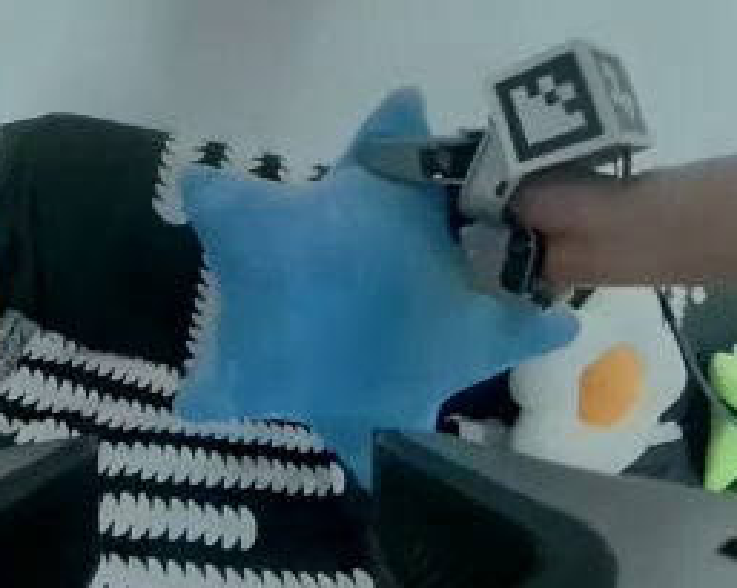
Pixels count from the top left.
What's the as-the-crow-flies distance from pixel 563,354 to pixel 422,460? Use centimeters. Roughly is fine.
Looks like 54 cm.
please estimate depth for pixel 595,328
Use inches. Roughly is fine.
The depth is 23 in.
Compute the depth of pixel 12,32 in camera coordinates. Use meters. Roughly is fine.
0.34 m from the camera.
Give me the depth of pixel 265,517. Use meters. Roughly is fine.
I'd estimate 0.41 m.
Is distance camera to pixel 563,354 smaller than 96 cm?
Yes
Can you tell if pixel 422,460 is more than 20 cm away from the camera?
No
